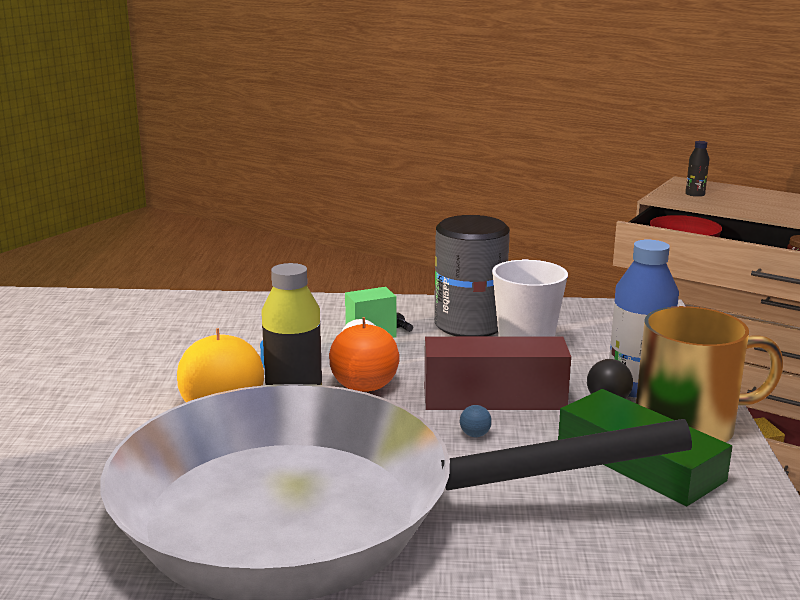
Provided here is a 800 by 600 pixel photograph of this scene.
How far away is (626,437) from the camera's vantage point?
0.676m

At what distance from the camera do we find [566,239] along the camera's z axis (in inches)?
134.98

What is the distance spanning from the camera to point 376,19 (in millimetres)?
3561

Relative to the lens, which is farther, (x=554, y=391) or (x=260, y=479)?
(x=554, y=391)

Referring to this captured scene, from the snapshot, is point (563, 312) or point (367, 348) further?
point (563, 312)

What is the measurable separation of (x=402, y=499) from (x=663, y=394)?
233mm

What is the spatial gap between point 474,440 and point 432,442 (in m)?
0.092

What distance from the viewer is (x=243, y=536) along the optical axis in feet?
2.205

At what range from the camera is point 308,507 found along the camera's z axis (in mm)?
705

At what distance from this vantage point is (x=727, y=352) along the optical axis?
2.505 ft

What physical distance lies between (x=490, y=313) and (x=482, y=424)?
8.33 inches

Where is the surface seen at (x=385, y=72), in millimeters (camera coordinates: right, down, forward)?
(-53, -838, 3611)

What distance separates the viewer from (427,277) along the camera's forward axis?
3.672 meters

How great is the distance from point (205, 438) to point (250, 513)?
9.3 centimetres

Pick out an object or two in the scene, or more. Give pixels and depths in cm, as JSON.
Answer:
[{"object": "block", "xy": [372, 307], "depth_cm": 97.2}]

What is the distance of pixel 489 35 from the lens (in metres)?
3.342

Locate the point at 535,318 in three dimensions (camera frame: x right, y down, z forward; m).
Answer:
(0.127, 0.017, 0.918)

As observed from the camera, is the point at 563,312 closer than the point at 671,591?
No
